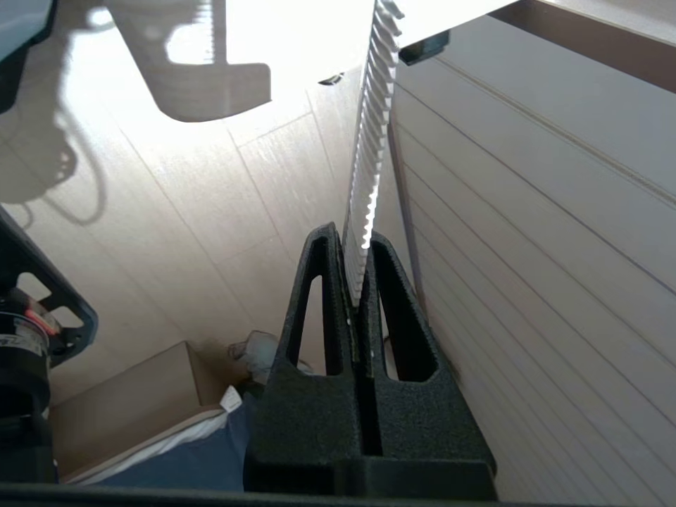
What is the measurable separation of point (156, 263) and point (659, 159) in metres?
1.036

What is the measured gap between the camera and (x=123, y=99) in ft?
2.902

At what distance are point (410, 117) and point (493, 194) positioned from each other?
282mm

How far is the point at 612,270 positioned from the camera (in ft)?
2.125

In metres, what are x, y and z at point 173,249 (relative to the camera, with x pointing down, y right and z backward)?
(-0.010, -0.420, -1.137)

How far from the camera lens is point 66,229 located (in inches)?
39.14

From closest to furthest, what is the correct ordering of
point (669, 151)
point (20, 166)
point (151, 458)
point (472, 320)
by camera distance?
point (669, 151)
point (20, 166)
point (151, 458)
point (472, 320)

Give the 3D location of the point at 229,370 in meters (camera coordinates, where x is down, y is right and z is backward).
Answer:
(0.387, -0.361, -1.486)

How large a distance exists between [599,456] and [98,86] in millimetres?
1251

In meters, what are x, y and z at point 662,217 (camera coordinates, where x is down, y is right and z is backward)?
(-0.040, 0.361, -0.528)

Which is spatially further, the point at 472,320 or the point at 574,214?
the point at 472,320

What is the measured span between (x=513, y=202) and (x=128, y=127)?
765mm

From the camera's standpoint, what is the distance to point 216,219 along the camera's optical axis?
3.725 ft

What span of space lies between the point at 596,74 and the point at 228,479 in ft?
3.331

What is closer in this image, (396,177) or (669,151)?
(669,151)

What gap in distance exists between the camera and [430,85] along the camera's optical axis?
2.840ft

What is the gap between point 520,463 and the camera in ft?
4.963

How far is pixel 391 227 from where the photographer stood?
4.615 ft

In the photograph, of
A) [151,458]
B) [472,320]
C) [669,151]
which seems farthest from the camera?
[472,320]

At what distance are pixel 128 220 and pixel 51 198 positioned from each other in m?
0.166

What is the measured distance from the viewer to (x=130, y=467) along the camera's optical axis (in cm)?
105.6

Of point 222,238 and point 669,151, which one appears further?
point 222,238

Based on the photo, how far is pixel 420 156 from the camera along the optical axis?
1070 millimetres
